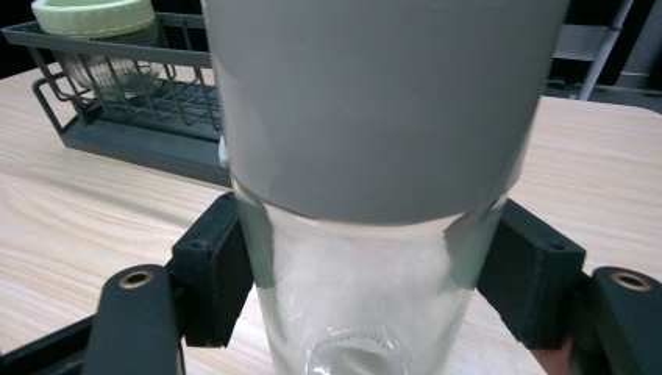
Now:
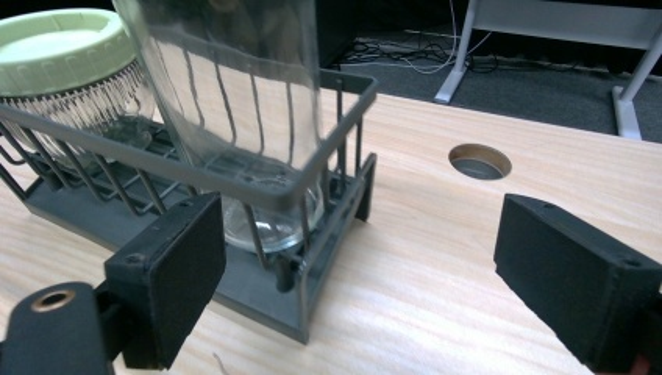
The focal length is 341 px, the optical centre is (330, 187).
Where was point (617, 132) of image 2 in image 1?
hidden
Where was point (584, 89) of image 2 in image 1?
hidden
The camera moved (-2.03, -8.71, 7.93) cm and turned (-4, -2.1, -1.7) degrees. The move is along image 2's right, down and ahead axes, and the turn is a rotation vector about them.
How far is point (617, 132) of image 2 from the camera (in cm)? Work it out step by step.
Same point in image 1: hidden, so can't triangulate
Depth by eye ≈ 139.6 cm
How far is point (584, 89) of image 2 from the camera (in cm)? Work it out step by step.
Same point in image 1: hidden, so can't triangulate
Depth by eye ≈ 167.6 cm
